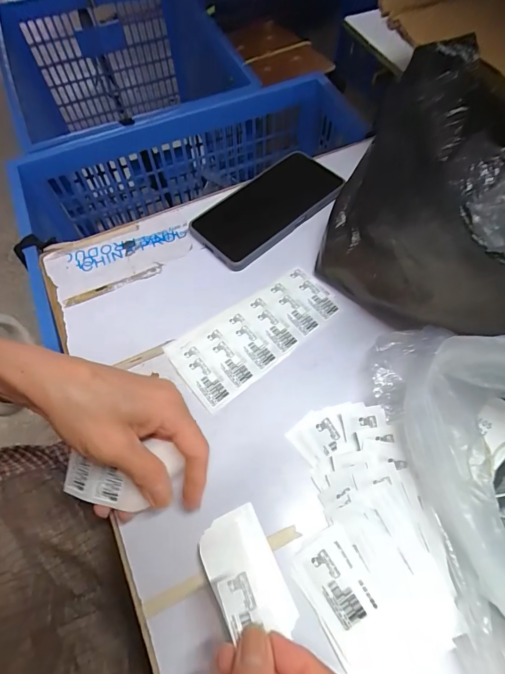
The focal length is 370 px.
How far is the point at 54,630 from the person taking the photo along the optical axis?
276mm

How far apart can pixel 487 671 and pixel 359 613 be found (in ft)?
0.261

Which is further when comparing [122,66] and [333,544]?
[122,66]

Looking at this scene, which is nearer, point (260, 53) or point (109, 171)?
point (109, 171)

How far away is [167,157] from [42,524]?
0.962m

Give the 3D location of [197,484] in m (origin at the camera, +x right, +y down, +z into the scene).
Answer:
(-0.037, 0.099, 0.253)

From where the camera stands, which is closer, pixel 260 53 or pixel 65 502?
pixel 65 502

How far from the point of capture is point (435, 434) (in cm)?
21.9

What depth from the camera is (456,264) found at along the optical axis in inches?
9.15

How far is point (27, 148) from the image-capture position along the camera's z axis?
0.883 metres

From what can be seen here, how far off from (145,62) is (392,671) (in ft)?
6.003

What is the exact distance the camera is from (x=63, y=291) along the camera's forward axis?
0.360m

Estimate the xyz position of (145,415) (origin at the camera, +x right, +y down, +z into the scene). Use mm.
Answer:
(-66, 48, 230)

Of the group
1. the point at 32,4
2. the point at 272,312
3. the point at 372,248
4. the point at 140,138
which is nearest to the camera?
the point at 372,248

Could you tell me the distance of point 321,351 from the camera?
0.329 meters

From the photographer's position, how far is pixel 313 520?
0.882 ft

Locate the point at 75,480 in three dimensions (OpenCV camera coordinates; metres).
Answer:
(-0.125, 0.101, 0.263)

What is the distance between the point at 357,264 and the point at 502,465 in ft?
0.607

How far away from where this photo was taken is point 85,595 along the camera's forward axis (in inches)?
12.07

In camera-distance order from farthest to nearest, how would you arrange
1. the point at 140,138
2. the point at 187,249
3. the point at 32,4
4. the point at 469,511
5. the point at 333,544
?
the point at 32,4 → the point at 140,138 → the point at 187,249 → the point at 333,544 → the point at 469,511

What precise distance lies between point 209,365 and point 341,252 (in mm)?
151

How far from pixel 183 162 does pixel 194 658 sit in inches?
41.93

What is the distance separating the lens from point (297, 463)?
0.947 feet
